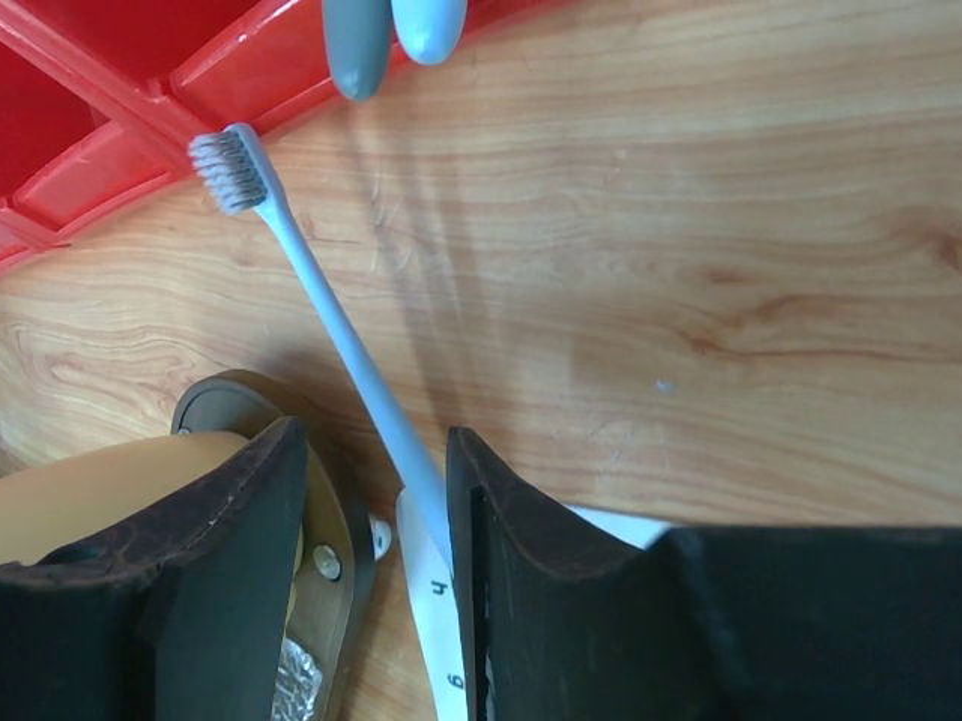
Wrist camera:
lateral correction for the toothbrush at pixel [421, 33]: 0.9 cm to the right
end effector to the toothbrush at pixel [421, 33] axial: 1.9 cm
